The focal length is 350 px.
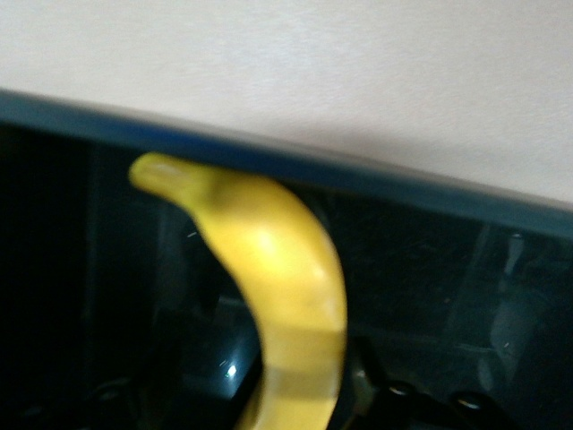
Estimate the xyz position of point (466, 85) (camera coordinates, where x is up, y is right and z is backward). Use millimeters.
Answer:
(53, 71, -137)

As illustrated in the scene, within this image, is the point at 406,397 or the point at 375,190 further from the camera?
the point at 375,190

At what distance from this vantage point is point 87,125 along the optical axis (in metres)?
0.144

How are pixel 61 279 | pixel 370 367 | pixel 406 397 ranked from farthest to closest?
pixel 61 279, pixel 370 367, pixel 406 397

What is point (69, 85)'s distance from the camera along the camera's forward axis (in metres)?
0.141

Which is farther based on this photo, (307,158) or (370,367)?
(307,158)

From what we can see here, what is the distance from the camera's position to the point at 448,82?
0.448ft

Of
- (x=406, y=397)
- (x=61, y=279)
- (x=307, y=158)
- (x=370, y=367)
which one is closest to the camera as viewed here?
(x=406, y=397)

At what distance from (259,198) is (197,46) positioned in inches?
2.59

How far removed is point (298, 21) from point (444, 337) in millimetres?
159

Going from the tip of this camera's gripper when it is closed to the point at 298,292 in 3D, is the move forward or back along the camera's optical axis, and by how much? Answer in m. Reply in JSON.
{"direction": "back", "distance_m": 0.037}

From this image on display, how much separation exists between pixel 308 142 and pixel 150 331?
0.123 m

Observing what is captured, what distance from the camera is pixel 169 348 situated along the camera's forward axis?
14.4 centimetres

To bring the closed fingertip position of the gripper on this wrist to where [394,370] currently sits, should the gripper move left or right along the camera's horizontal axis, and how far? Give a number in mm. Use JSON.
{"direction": "right", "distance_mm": 65}

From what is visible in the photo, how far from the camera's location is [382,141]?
14.5 cm

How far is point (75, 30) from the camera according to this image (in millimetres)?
135

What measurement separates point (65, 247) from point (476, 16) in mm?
201

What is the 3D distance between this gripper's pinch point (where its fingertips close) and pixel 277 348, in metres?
0.036

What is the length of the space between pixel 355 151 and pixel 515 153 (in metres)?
0.067

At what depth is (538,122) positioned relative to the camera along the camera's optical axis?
5.52 inches

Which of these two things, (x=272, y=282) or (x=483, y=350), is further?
(x=483, y=350)

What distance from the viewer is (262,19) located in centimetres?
13.2

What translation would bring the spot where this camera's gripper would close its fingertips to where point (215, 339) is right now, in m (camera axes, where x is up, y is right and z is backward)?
(0.000, -0.027, -0.013)

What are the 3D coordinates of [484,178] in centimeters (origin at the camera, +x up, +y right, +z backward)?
(1.7, 8.4, -14.8)

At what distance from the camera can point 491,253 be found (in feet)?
0.517

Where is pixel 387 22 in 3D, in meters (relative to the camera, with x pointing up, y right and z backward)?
(0.075, 0.037, -0.131)
